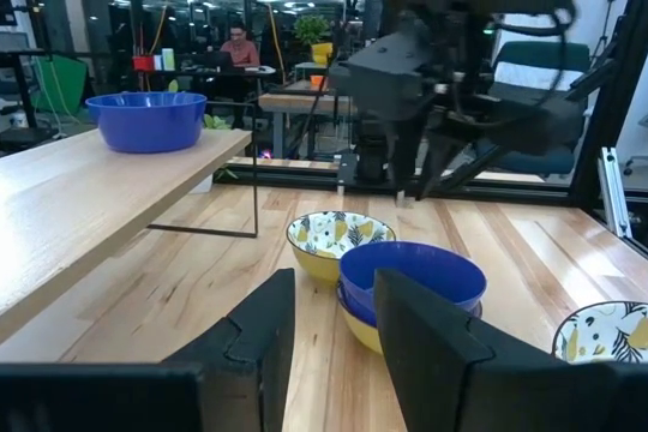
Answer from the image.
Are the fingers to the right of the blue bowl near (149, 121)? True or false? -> True
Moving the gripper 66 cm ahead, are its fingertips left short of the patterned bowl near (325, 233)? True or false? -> False
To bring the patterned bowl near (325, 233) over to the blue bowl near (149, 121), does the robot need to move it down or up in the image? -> Up
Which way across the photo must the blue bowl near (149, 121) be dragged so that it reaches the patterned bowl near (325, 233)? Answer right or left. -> Right
